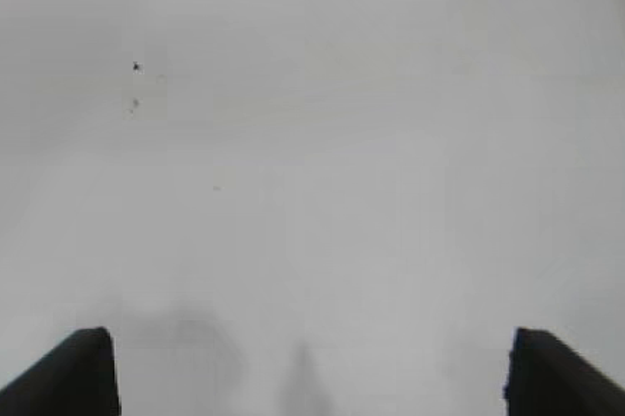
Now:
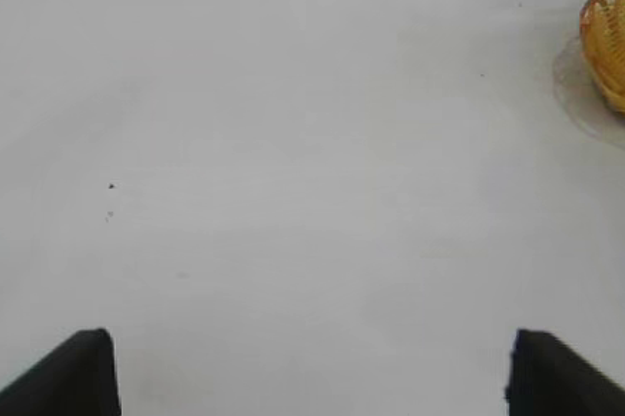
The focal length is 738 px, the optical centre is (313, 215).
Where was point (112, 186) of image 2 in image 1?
[137, 68]
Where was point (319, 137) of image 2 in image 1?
[379, 25]
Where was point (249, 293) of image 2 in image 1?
[284, 219]
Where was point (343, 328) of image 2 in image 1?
[380, 269]
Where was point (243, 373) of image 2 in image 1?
[273, 309]
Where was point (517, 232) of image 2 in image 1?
[584, 174]
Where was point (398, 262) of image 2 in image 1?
[448, 198]
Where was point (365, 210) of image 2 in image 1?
[420, 129]
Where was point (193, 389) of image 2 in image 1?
[221, 321]
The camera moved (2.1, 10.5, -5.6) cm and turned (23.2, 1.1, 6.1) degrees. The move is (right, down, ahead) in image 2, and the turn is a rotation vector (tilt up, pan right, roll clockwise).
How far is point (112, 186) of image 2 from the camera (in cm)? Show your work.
In image 1: (137, 68)
Lens distortion: small
Corrected for the turn = (137, 68) rotated by (-23.2, -1.1, -6.1) degrees = (122, 391)
Parallax in y = 391 - 186 = 205 px
Pixels from centre = 391 - 215 = 176 px
Depth = (focal length * move down - pixels from centre * move ahead) / parallax = (738 * 10.5 - 176 * (-5.6)) / 205 = (7749 - (-985.6)) / 205 = 8734.6 / 205 = 42.6 cm
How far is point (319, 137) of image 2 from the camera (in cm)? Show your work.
In image 1: (379, 25)
Lens distortion: small
Corrected for the turn = (379, 25) rotated by (-23.2, -1.1, -6.1) degrees = (359, 323)
Parallax in y = 323 - 137 = 186 px
Pixels from centre = 323 - 215 = 108 px
Depth = (focal length * move down - pixels from centre * move ahead) / parallax = (738 * 10.5 - 108 * (-5.6)) / 186 = (7749 - (-604.8)) / 186 = 8353.8 / 186 = 44.9 cm
